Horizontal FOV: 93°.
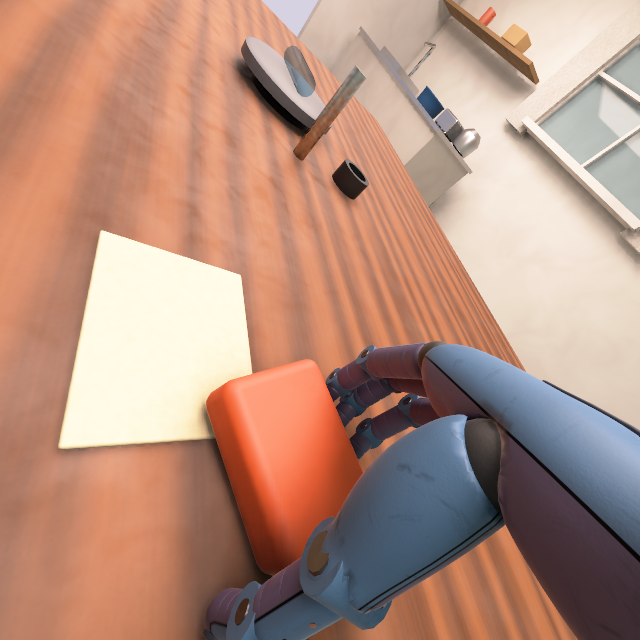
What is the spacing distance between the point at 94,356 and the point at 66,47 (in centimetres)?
26.7

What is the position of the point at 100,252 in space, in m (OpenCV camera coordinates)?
(-0.121, -0.037, 0.166)

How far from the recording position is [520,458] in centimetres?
6.5

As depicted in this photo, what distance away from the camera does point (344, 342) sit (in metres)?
0.283

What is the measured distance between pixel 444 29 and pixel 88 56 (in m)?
4.934

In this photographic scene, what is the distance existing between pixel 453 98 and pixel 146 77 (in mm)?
4067

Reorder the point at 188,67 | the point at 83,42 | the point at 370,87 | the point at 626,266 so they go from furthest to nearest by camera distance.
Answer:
the point at 370,87
the point at 626,266
the point at 188,67
the point at 83,42

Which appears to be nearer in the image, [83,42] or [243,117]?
[83,42]

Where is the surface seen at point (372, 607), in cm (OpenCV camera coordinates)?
(1.4, 7.6, 8.0)

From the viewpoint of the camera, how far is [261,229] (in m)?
0.287

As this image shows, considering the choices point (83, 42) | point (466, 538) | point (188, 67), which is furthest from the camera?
point (188, 67)

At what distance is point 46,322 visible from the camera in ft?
0.444

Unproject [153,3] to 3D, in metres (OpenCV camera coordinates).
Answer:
(-0.213, -0.405, 0.386)

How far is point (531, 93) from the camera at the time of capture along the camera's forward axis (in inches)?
106.63

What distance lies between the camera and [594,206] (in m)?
2.224

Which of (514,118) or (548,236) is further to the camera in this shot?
(514,118)

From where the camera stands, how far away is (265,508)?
5.15 inches

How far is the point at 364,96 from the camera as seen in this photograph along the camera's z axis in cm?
308.4

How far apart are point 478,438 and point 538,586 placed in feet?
1.171

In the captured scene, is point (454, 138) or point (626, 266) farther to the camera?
point (454, 138)

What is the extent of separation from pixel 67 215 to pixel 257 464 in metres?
0.169

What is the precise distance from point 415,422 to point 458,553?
0.354 feet

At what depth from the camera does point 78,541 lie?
0.355ft
